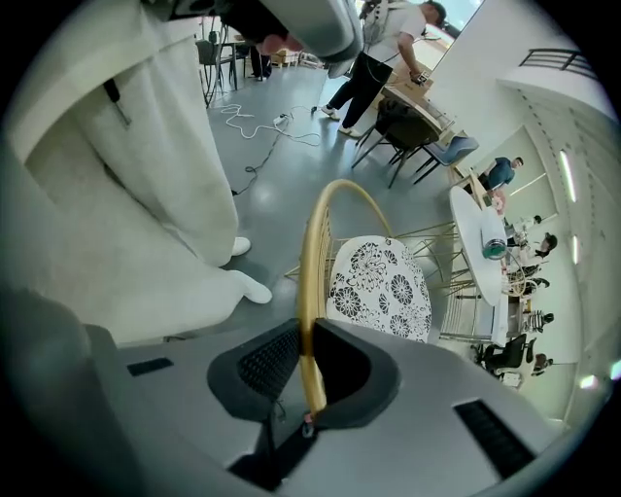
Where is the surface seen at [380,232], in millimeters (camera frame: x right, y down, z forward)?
(593, -131, 1169)

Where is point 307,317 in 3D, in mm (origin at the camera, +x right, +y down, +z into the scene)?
(-2, 52, 103)

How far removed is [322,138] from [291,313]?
1.62 metres

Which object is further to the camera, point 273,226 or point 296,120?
point 296,120

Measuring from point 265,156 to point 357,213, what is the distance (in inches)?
35.82

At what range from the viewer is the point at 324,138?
1316 millimetres

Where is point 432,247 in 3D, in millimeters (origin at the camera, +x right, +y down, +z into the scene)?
(1292, -8, 1287)

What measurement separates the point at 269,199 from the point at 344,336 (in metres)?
1.05

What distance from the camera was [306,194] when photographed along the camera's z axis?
1.08 m

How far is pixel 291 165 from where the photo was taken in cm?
111.9

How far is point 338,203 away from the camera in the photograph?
113.6 centimetres

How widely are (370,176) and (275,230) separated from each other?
1098 mm

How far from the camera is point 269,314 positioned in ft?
2.63

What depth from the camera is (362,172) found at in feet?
4.29

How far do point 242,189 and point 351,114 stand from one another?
136.7 centimetres

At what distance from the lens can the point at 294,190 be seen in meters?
1.06

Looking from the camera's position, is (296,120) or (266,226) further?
(296,120)

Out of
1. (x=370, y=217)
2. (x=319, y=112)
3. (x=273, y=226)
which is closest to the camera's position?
(x=273, y=226)

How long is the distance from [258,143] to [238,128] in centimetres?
33.0

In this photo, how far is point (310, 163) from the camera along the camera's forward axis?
1.17 metres

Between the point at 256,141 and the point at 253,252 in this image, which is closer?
the point at 253,252

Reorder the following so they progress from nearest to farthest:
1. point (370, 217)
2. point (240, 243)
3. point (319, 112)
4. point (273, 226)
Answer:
1. point (240, 243)
2. point (273, 226)
3. point (370, 217)
4. point (319, 112)

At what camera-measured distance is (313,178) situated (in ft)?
3.73
